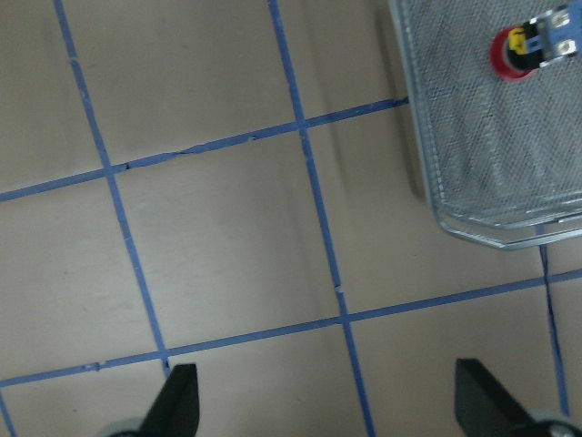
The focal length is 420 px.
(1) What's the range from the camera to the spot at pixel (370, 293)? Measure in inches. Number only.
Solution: 20.2
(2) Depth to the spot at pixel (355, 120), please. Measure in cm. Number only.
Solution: 47.9
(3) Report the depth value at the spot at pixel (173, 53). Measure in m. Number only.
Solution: 0.479
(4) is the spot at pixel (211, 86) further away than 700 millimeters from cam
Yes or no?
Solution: no
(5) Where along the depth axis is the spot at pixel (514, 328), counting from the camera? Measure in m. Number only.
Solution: 0.508
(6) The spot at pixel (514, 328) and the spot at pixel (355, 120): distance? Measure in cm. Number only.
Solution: 31.3
